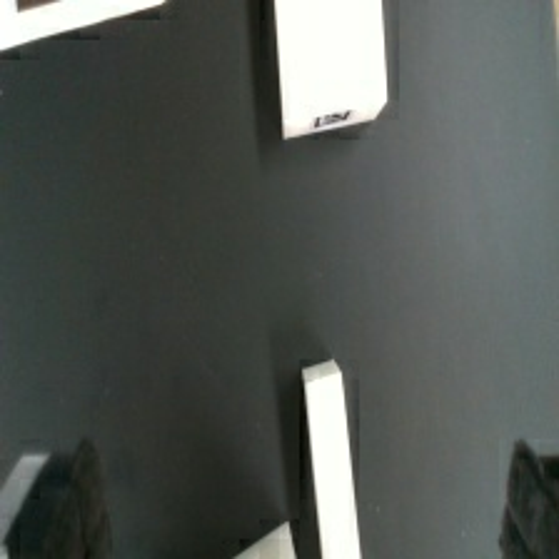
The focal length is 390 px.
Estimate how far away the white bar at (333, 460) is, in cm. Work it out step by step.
True size ≈ 2.1 cm
Edge pixels: (312, 463), (349, 459)
Size in the image = √((349 - 312)² + (463 - 459)²) = 37 px
Distance = focal length × true size / size in the image = 390 × 2.1 / 37 = 22.1 cm
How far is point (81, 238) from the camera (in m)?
0.247
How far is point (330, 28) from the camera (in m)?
0.220
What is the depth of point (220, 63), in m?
0.248
